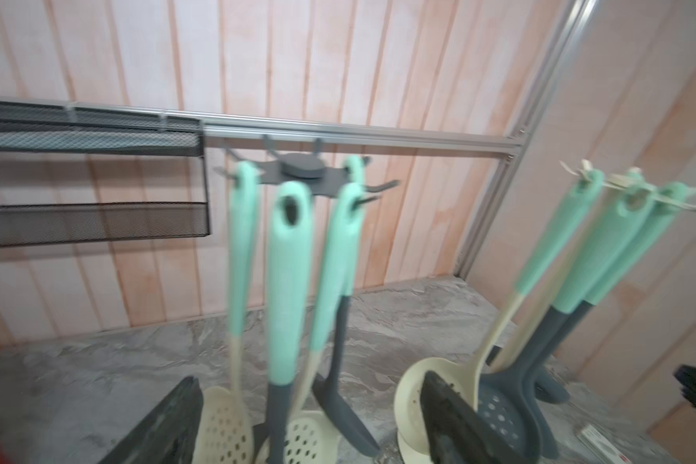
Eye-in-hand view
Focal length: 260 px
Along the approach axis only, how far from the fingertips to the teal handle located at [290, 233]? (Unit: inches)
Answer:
1.7 inches in the pointing direction.
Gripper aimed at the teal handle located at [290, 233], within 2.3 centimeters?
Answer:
no
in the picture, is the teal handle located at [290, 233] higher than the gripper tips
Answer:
Yes.
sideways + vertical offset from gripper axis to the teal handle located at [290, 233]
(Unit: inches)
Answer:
Move 0.4 inches to the left and 1.4 inches up.
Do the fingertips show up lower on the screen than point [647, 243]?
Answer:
Yes.
